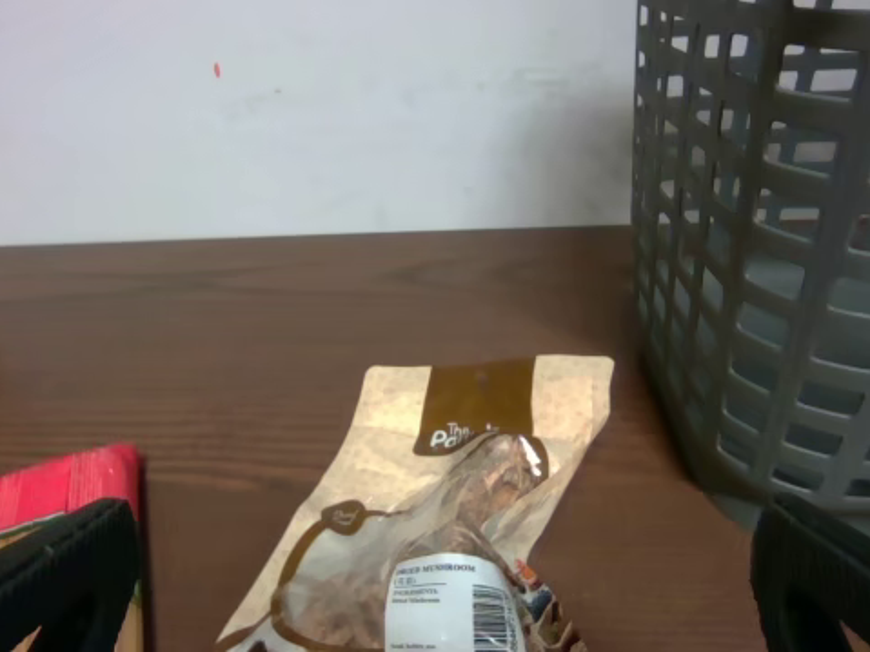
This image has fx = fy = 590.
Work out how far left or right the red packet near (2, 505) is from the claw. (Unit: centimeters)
Left 20.0 cm

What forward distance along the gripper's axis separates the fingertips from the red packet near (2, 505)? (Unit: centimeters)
Approximately 14.4 cm

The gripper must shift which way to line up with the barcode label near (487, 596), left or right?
Right

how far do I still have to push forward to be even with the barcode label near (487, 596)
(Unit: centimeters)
Approximately 7.5 cm

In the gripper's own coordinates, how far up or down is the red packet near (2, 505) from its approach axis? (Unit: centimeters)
Down 13.0 cm

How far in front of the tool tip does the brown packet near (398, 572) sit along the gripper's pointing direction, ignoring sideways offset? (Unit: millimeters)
Approximately 89 mm

